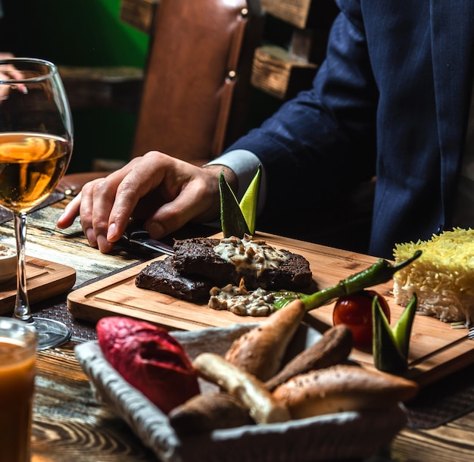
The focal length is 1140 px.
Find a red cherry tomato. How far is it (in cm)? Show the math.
Pixel: (358, 314)
Opposite edges: (353, 342), (368, 290)
Apparent size = sqrt((368 - 353)**2 + (342 - 290)**2) = 54 px
Physical size ~ 4.3 cm
Distance = focal length * physical size / apparent size = 1140 * 4.3 / 54 = 90.8 cm
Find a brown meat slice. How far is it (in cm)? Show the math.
Pixel: (227, 271)
Opposite edges: (174, 256), (312, 280)
Apparent size = sqrt((312 - 174)**2 + (280 - 256)**2) = 140 px
Physical size ~ 12.4 cm
Distance = focal length * physical size / apparent size = 1140 * 12.4 / 140 = 101.0 cm
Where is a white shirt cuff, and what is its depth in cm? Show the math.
Pixel: (244, 171)
Opposite edges: (228, 152), (265, 198)
Apparent size = sqrt((265 - 228)**2 + (198 - 152)**2) = 59 px
Physical size ~ 6.9 cm
Distance = focal length * physical size / apparent size = 1140 * 6.9 / 59 = 133.3 cm
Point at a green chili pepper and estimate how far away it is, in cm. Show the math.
Pixel: (350, 283)
Opposite edges: (276, 307), (420, 254)
Apparent size = sqrt((420 - 276)**2 + (307 - 254)**2) = 153 px
Physical size ~ 12.3 cm
Distance = focal length * physical size / apparent size = 1140 * 12.3 / 153 = 91.6 cm
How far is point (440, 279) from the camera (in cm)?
94.2
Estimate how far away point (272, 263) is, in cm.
101.7
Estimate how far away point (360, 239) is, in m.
1.492
